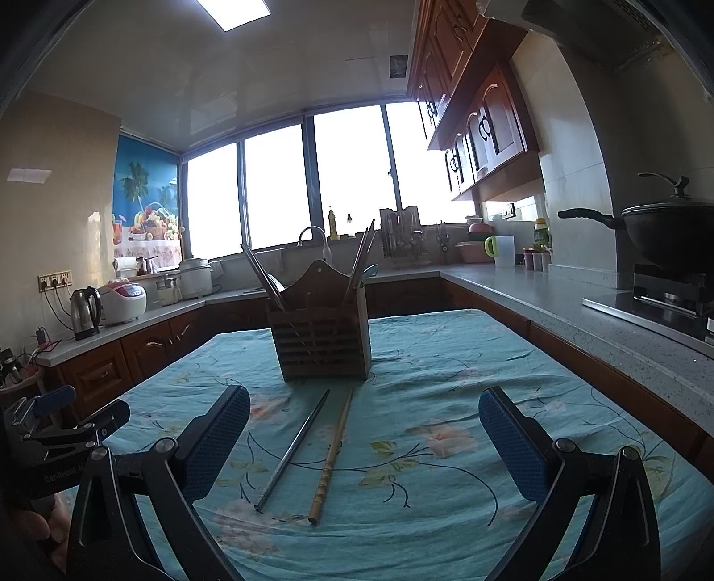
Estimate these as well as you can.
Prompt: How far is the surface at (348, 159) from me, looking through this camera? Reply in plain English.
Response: Measured from the camera, the surface at (348, 159) is 2.01 meters away.

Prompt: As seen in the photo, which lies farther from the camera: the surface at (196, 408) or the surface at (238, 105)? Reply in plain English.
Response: In terms of distance to the camera, between the surface at (196, 408) and the surface at (238, 105) the larger belongs to the surface at (238, 105).

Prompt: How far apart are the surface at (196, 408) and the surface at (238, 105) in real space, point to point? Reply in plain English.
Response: Between the surface at (196, 408) and the surface at (238, 105), the distance is 2.29 meters.

